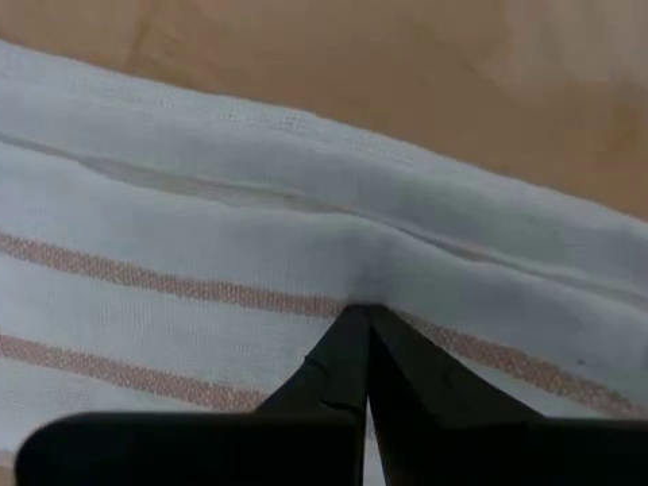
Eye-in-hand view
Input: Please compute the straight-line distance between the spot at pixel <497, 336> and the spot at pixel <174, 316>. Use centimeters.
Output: 8.2cm
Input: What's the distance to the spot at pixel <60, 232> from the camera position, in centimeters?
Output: 10.9cm
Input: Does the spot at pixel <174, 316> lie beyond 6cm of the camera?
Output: Yes
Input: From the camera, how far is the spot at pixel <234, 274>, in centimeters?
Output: 10.9cm
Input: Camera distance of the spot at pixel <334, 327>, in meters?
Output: 0.090m
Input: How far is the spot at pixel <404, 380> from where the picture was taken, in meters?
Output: 0.072m
